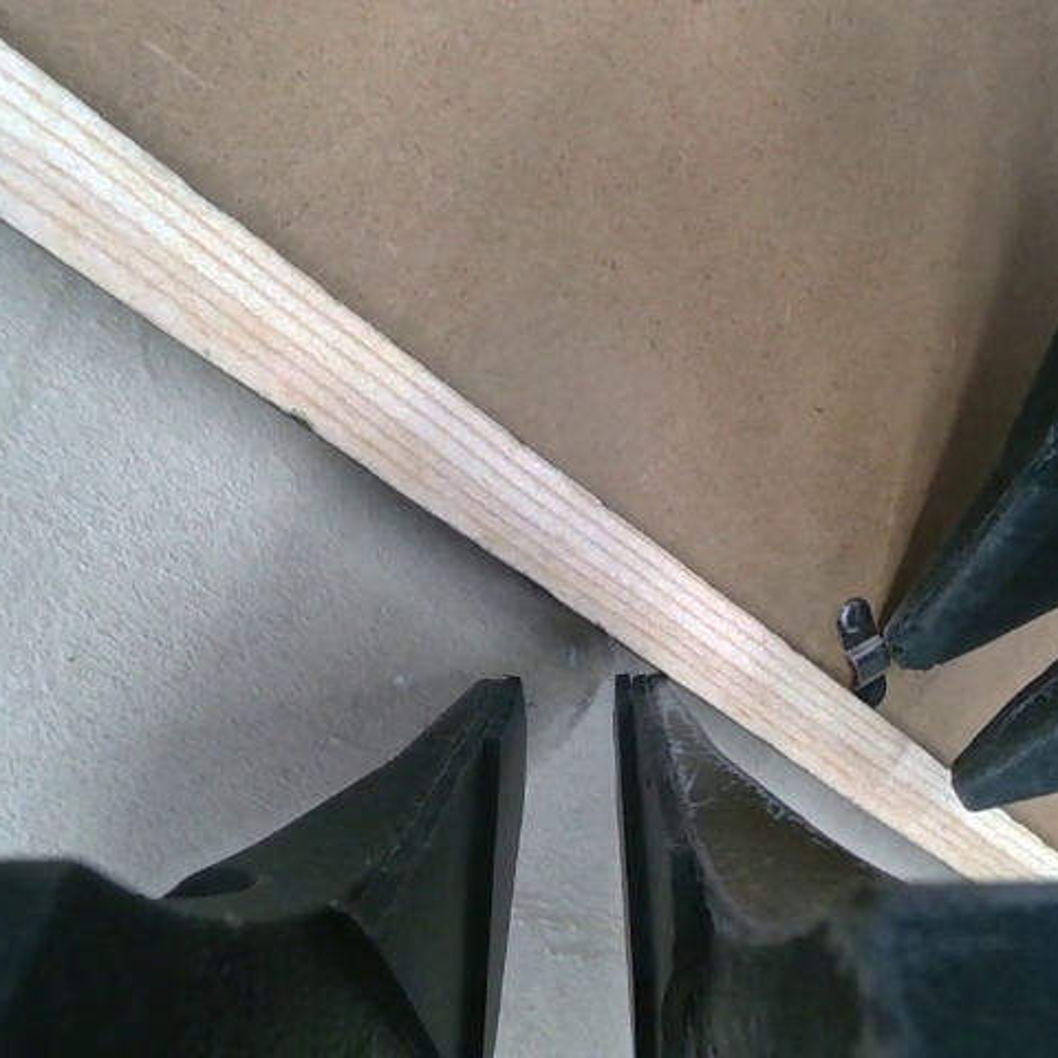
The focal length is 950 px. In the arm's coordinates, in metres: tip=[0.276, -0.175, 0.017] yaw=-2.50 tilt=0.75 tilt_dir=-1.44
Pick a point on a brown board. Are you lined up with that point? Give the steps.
Brown board: at (708, 221)
Going straight down, the gripper lands at: (556, 683)
Gap right in the image ≈ 0.020 m
Gap up in the image ≈ 0.072 m
Image right, in the arm's axes = (cos(yaw), sin(yaw)) = (cos(-2.50), sin(-2.50)) = (-0.801, -0.598)
Image up, in the arm's axes = (-sin(yaw), cos(yaw)) = (0.598, -0.801)
Move = gap right × image right + gap up × image up = 0.020 × (-0.801, -0.598) + 0.072 × (0.598, -0.801) = (0.027, -0.070) m
New position = tip + move = (0.276, -0.175) + (0.027, -0.070) = (0.303, -0.245) m
Length of the move = √(0.027² + (-0.070)²) = 0.075 m
Lined up (within 0.02 m)? 0.075 ≥ 0.02, so no
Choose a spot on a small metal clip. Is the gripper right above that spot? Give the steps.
Small metal clip: at (865, 649)
Going straight down, the gripper lands at: (556, 683)
Gap right in the image ≈ 0.056 m
Gap up in the image ≈ 0.002 m
Image right, in the arm's axes = (cos(yaw), sin(yaw)) = (cos(-2.50), sin(-2.50)) = (-0.801, -0.598)
Image up, in the arm's axes = (-sin(yaw), cos(yaw)) = (0.598, -0.801)
Move = gap right × image right + gap up × image up = 0.056 × (-0.801, -0.598) + 0.002 × (0.598, -0.801) = (-0.044, -0.035) m
New position = tip + move = (0.276, -0.175) + (-0.044, -0.035) = (0.232, -0.210) m
Length of the move = √((-0.044)² + (-0.035)²) = 0.056 m
Lined up (within 0.02 m)? 0.056 ≥ 0.02, so no
